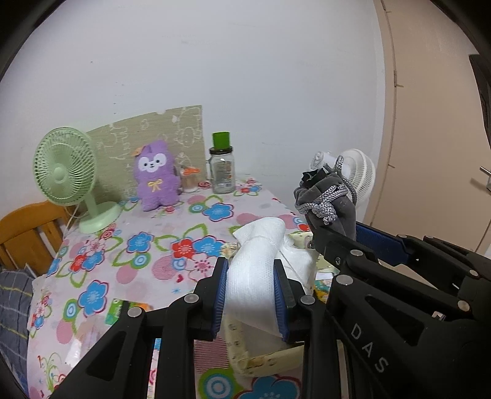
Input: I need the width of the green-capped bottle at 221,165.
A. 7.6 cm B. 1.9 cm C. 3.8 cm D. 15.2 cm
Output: A
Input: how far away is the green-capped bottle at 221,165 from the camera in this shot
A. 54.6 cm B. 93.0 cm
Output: A
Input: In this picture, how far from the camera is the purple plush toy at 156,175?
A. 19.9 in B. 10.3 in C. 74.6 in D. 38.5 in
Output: A
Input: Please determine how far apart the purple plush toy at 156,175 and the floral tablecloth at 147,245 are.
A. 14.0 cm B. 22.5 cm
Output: B
